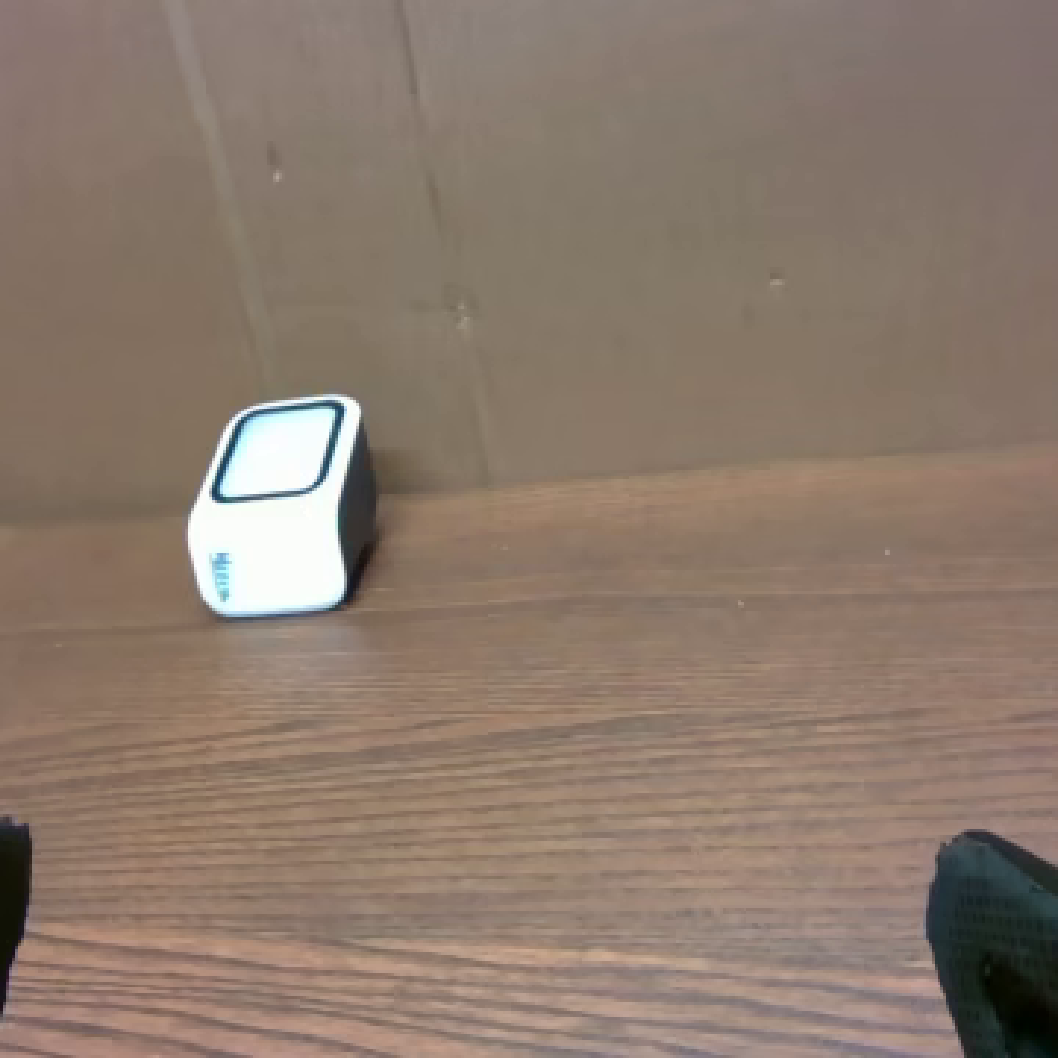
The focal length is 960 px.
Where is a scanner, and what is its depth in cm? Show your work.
Position in the image: (277, 506)
Edge pixels: (190, 520), (376, 496)
Span in pixels = √((376 - 190)² + (520 - 496)²) = 188 px
True span ≈ 11.1 cm
Distance = focal length · true span / span in pixels = 960 · 11.1 / 188 = 56.7 cm
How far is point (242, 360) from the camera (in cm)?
66.5
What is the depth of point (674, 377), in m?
0.603
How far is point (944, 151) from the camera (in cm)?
51.3
